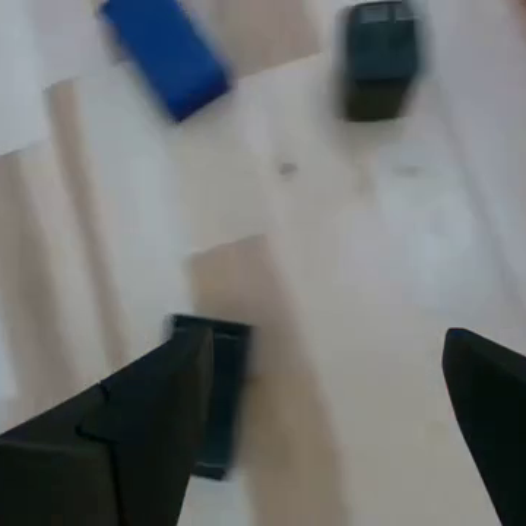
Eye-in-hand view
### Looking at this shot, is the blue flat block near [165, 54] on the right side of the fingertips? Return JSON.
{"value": false}

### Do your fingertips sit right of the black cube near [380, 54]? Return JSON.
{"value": false}

